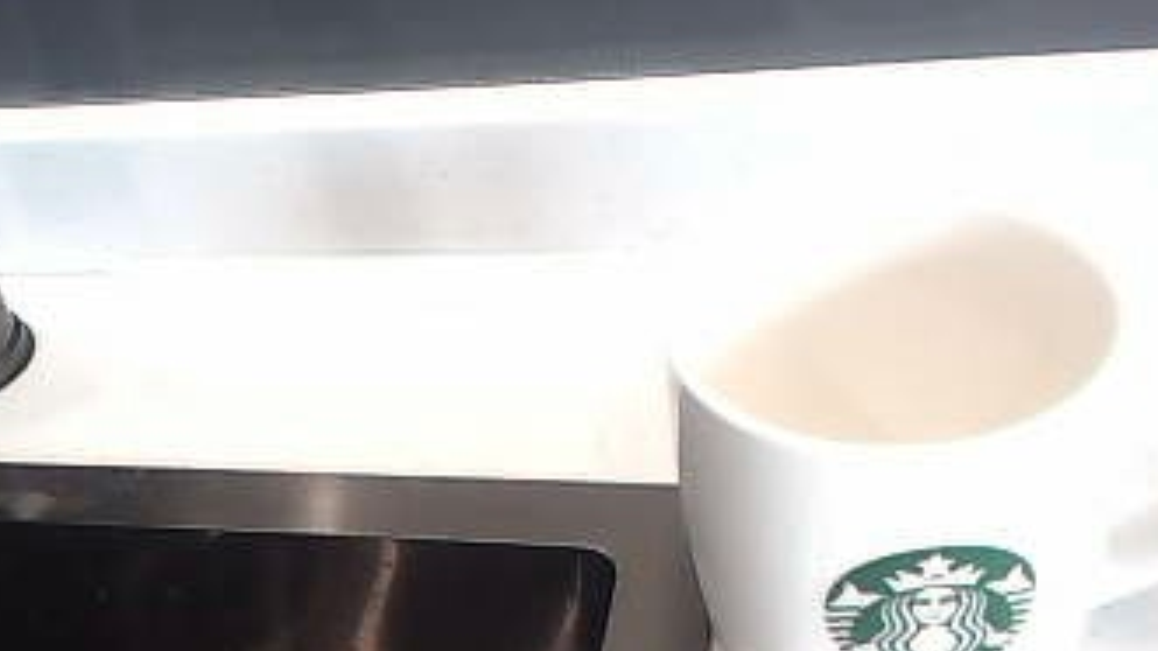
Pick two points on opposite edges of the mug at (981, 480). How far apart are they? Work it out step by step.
True size ≈ 9.3 cm
Opposite edges: (849, 239), (1070, 641)
Size in pixels = √((1070 - 849)² + (641 - 239)²) = 459 px
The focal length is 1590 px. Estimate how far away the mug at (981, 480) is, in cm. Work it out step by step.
Depth = focal length · true size / size in pixels = 1590 · 9.3 / 459 = 32.2 cm
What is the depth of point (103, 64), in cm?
51.9
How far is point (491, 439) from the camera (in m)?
0.440
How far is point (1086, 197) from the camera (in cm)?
44.4
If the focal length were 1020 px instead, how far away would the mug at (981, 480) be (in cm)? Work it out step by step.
Depth = focal length · true size / size in pixels = 1020 · 9.3 / 459 = 20.7 cm
